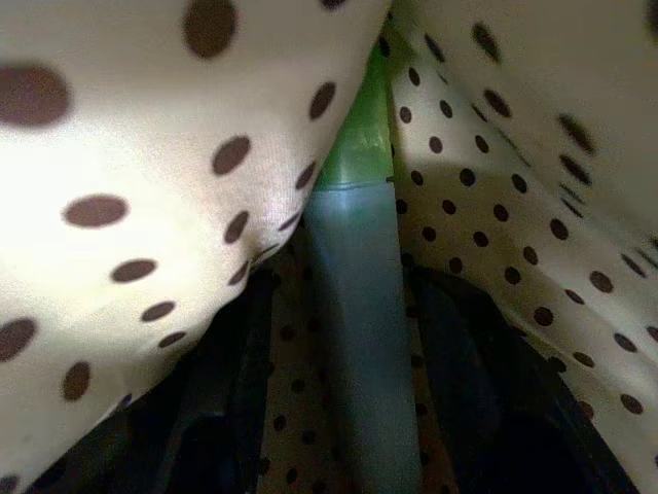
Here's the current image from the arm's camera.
the green marker at <355, 258> behind point <211, 188> (depth):
3.1 cm
which farther point <328, 109> vs point <462, 127>:
point <462, 127>
point <180, 177> range from camera:
5.3 cm
camera depth of point <595, 396>:
9.0 cm
d(point <119, 355>, the green marker at <355, 258>):
4.8 cm
